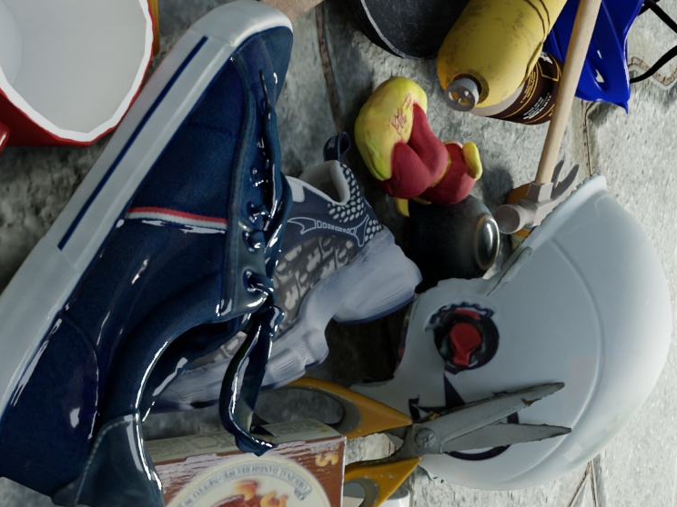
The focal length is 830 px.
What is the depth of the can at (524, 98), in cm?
78.2
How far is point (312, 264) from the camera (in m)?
0.468
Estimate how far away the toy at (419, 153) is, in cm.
67.1
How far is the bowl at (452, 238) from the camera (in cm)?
74.7
